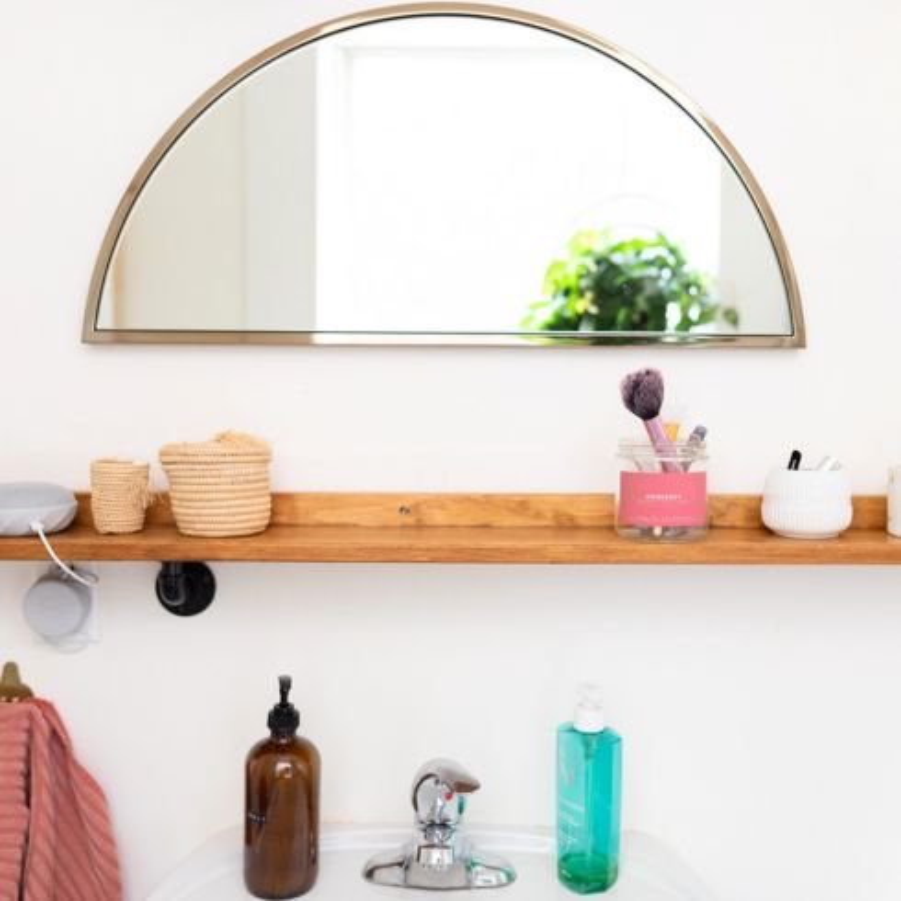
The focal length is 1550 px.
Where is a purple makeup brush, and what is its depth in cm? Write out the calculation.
Location: (650, 410)
Edge pixels: (635, 372), (672, 471)
Size in pixels = √((672 − 635)² + (471 − 372)²) = 106 px
True size ≈ 10.7 cm
Depth = focal length × true size / size in pixels = 1550 × 10.7 / 106 = 156.5 cm
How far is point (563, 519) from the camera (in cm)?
168.4
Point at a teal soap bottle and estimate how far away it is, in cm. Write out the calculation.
Location: (589, 798)
Edge pixels: (587, 894), (589, 686)
Size in pixels = √((589 − 587)² + (894 − 686)²) = 208 px
True size ≈ 21.7 cm
Depth = focal length × true size / size in pixels = 1550 × 21.7 / 208 = 161.7 cm
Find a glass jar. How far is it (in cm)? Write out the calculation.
Location: (662, 491)
Edge pixels: (659, 539), (666, 447)
Size in pixels = √((666 − 659)² + (539 − 447)²) = 92 px
True size ≈ 9.4 cm
Depth = focal length × true size / size in pixels = 1550 × 9.4 / 92 = 158.4 cm
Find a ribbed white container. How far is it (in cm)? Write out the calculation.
Location: (808, 502)
Edge pixels: (764, 501), (850, 504)
Size in pixels = √((850 − 764)² + (504 − 501)²) = 86 px
True size ≈ 8.8 cm
Depth = focal length × true size / size in pixels = 1550 × 8.8 / 86 = 158.6 cm
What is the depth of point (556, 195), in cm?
168.4
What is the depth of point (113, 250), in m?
1.686
